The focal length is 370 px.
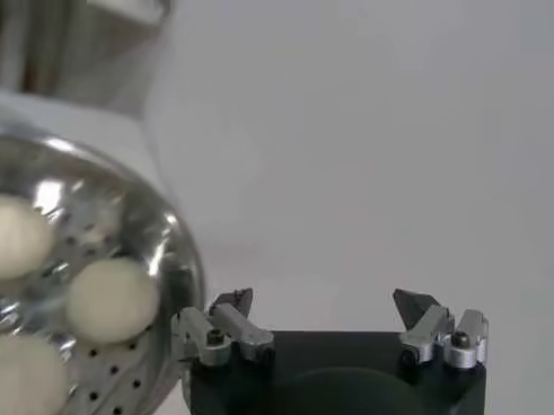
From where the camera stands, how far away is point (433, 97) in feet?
1.134

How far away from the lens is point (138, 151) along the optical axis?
0.746 m

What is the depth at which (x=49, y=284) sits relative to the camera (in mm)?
337

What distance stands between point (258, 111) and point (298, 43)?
0.372ft

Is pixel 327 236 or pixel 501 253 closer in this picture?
pixel 501 253

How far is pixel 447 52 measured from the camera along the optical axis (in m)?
0.338

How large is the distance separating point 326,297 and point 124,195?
245mm

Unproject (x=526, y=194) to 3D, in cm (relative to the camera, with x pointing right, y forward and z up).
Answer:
(20.0, 27.9, 1.0)

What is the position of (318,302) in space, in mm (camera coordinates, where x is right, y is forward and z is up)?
(51, 438, -114)

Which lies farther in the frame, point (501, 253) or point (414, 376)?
point (501, 253)

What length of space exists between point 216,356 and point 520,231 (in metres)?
0.262

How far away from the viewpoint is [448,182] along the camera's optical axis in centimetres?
32.9

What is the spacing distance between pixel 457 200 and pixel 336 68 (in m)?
0.225

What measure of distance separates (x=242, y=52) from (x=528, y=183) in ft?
1.576

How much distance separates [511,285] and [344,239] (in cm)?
17.8

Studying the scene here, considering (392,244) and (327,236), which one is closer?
(392,244)

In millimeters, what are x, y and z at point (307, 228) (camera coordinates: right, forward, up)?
(39, 466, -26)

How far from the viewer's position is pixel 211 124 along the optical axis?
0.666 m

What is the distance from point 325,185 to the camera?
448 millimetres

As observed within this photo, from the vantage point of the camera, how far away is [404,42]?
0.375 m

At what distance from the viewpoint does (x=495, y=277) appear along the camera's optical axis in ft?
0.958

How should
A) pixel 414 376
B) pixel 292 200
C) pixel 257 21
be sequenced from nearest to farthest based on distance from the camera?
pixel 414 376 → pixel 292 200 → pixel 257 21

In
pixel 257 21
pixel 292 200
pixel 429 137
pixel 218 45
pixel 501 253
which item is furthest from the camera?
pixel 218 45
